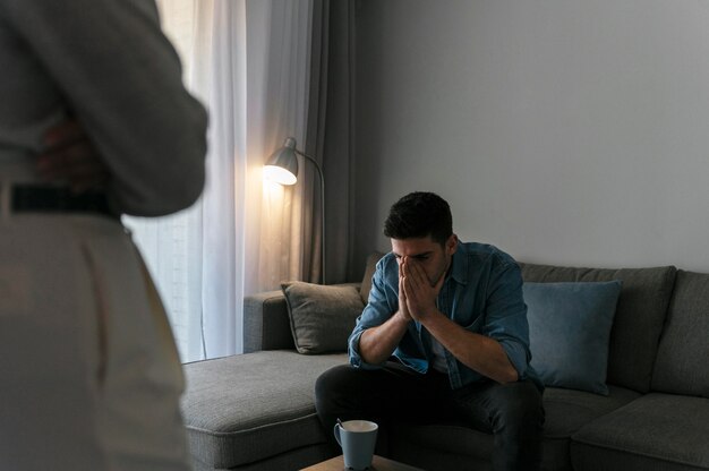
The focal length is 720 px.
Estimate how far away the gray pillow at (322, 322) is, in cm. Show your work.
Edge pixels: (285, 305), (364, 305)
True size: about 31.7 cm
Apparent size = 364 - 285 = 79 px
Depth = focal length * true size / apparent size = 720 * 31.7 / 79 = 288.9 cm
